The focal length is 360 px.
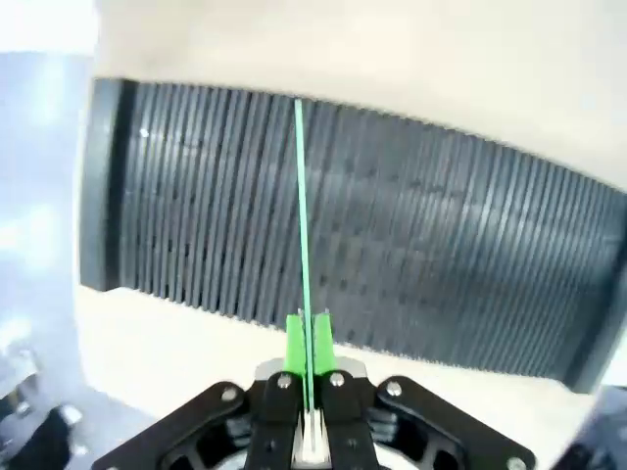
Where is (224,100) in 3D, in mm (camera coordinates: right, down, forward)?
(-63, -100, 236)

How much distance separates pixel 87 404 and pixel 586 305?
1.825 meters

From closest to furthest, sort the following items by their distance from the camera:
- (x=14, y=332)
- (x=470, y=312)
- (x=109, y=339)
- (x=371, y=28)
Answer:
(x=371, y=28), (x=470, y=312), (x=109, y=339), (x=14, y=332)

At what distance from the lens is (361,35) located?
0.235 m

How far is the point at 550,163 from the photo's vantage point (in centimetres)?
22.0

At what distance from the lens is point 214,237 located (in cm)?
26.3

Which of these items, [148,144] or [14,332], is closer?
[148,144]

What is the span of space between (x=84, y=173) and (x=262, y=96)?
154 millimetres

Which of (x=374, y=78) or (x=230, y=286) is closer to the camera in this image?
(x=374, y=78)

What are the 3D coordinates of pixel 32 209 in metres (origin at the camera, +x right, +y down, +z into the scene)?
(-1.130, -0.126, 1.111)

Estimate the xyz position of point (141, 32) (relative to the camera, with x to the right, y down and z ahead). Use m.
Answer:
(-0.152, -0.184, 0.252)

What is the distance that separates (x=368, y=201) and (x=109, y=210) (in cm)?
20.2

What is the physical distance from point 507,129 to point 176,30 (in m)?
0.282

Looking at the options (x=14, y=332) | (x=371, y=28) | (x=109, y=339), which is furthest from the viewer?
(x=14, y=332)

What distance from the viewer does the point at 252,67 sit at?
250 millimetres

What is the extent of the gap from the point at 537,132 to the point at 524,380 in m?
0.222

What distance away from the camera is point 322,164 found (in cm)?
24.0

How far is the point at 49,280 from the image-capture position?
1.165 metres

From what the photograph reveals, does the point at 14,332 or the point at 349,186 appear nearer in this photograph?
the point at 349,186

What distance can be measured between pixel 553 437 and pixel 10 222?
185.4cm

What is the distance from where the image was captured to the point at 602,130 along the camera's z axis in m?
0.224

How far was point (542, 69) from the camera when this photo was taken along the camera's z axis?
22.0cm

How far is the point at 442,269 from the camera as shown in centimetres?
24.9
